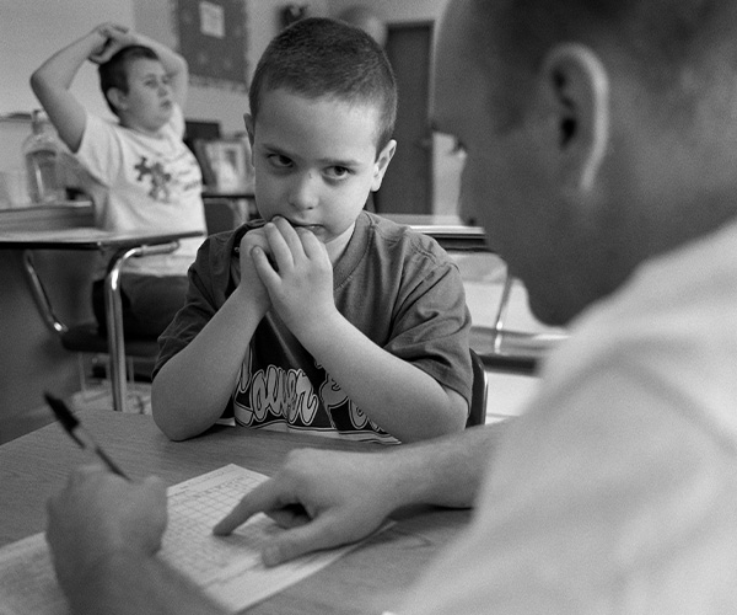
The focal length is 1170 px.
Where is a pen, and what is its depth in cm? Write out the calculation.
Location: (80, 432)
Endpoints: (43, 394), (127, 479)
Apparent size = √((127 - 43)² + (479 - 394)²) = 120 px
True size ≈ 10.1 cm
Depth = focal length · true size / apparent size = 1170 · 10.1 / 120 = 98.5 cm
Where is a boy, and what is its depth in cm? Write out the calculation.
Location: (318, 273)
Endpoints: (315, 432), (326, 22)
Apparent size = √((326 - 315)² + (432 - 22)²) = 410 px
True size ≈ 46.0 cm
Depth = focal length · true size / apparent size = 1170 · 46.0 / 410 = 131.3 cm
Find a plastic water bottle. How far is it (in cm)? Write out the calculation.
Location: (43, 162)
Endpoints: (39, 110), (47, 203)
Apparent size = √((47 - 39)² + (203 - 110)²) = 93 px
True size ≈ 24.0 cm
Depth = focal length · true size / apparent size = 1170 · 24.0 / 93 = 301.9 cm
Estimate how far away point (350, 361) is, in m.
1.245
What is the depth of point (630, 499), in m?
0.691
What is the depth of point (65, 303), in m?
2.740
